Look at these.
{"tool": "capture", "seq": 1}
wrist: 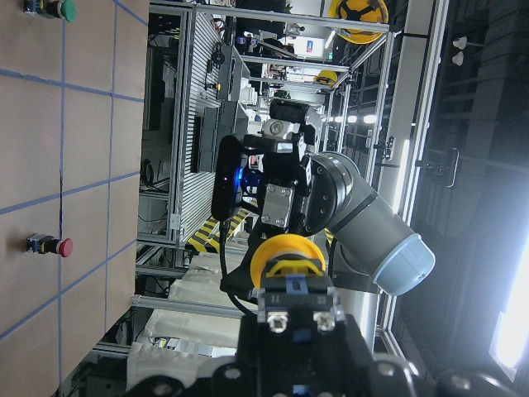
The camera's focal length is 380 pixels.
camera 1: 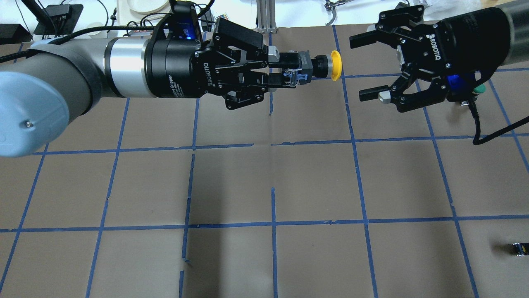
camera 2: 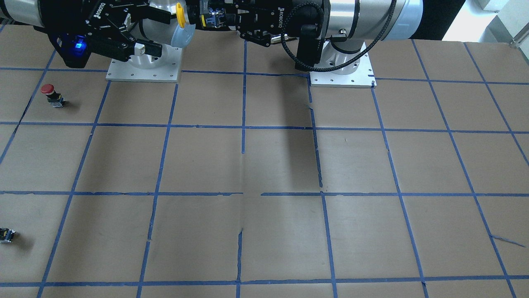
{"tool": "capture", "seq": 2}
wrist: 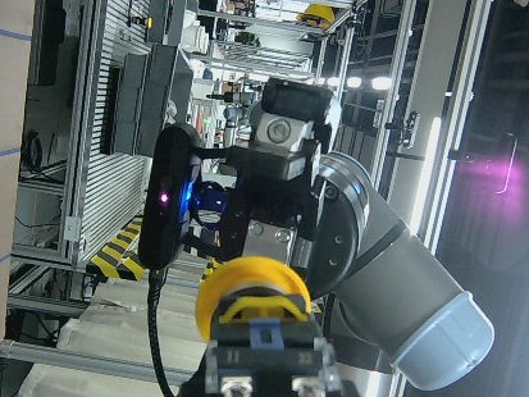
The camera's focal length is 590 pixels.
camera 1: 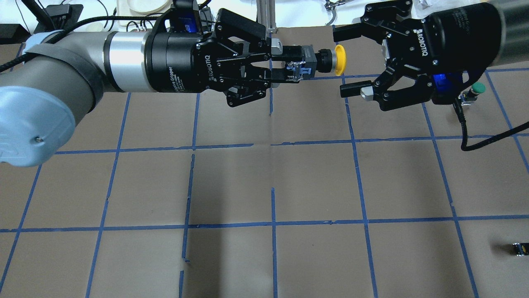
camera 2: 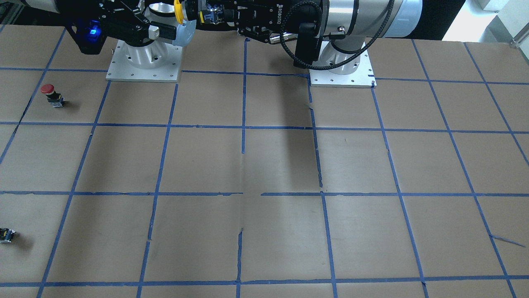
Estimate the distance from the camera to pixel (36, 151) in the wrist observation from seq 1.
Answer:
approx. 75.2 centimeters
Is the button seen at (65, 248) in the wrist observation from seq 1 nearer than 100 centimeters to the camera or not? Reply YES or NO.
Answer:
YES
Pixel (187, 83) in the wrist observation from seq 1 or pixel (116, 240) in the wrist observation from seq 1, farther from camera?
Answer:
pixel (187, 83) in the wrist observation from seq 1
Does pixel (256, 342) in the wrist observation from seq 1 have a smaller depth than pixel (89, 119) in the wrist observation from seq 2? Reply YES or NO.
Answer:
YES
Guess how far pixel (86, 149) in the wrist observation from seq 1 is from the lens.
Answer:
approx. 94.4 centimeters
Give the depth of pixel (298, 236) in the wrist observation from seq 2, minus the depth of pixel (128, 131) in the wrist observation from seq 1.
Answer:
-90.6 centimeters
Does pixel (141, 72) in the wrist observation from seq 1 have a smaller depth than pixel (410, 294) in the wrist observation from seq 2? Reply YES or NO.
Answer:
NO
